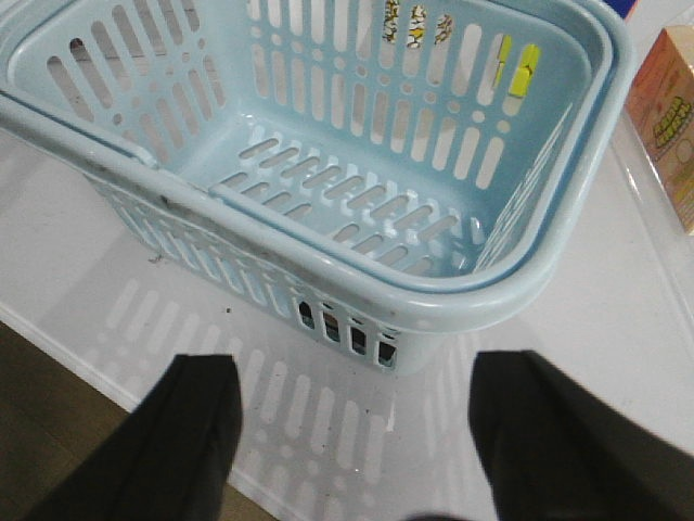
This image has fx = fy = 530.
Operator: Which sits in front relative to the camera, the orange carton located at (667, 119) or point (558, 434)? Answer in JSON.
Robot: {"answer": "point (558, 434)"}
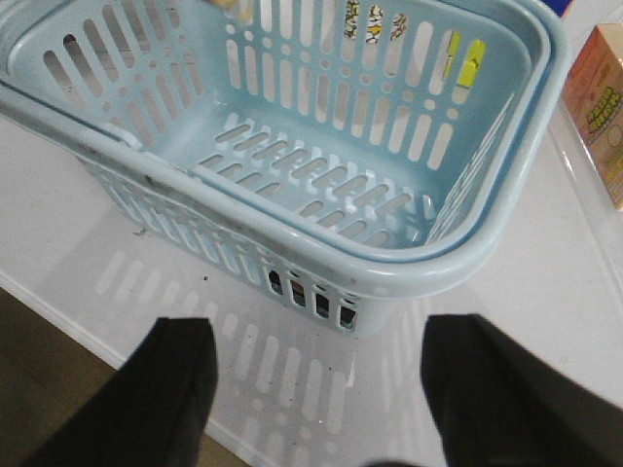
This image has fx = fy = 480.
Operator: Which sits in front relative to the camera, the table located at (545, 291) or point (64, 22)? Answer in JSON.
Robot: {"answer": "point (64, 22)"}
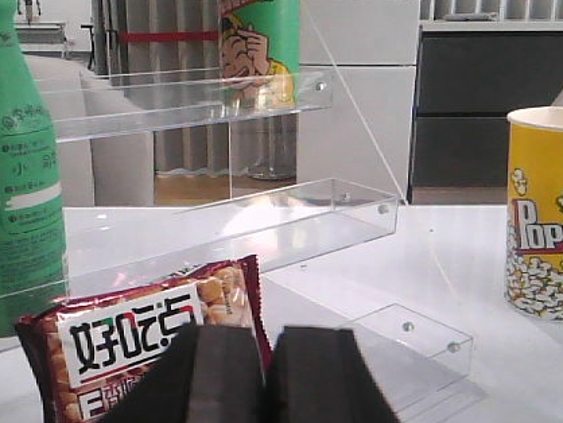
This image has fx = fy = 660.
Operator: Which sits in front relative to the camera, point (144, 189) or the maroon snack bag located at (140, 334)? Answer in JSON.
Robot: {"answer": "maroon snack bag located at (140, 334)"}
